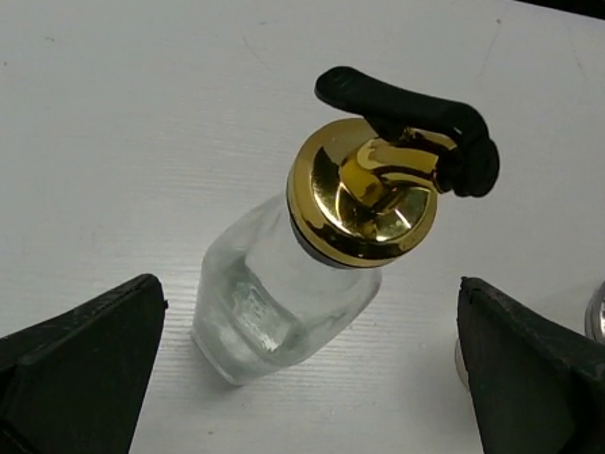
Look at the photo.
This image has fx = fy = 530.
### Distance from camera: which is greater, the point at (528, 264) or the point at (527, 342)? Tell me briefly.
My answer is the point at (528, 264).

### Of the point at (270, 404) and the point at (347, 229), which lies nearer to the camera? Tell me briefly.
That's the point at (347, 229).

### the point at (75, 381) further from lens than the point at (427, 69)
nope

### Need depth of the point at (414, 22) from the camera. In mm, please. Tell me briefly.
The depth is 485 mm.

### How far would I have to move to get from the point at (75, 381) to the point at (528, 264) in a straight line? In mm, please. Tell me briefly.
It's about 400 mm.

